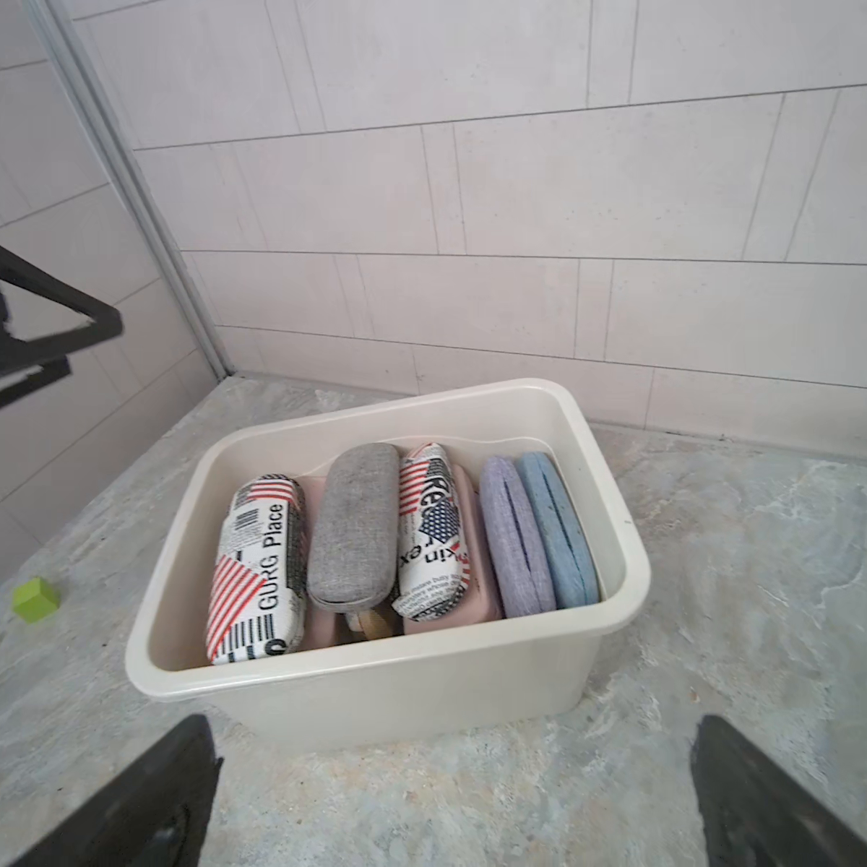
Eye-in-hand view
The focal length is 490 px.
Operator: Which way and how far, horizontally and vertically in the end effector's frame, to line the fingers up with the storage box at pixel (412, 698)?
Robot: Left 2.5 cm, down 19.9 cm
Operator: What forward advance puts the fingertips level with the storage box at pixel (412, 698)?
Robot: 16.9 cm
